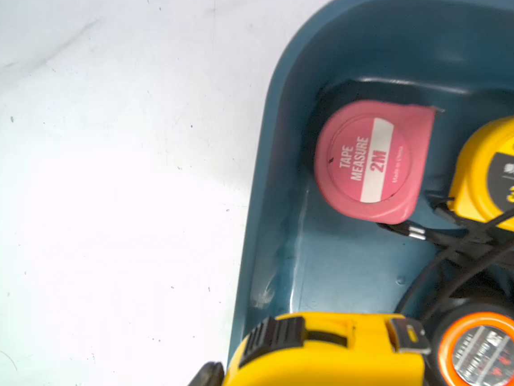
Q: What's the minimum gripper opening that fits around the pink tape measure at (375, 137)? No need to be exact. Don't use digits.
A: fifty-three millimetres
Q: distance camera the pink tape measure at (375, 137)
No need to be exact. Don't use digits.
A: one hundred forty-eight millimetres
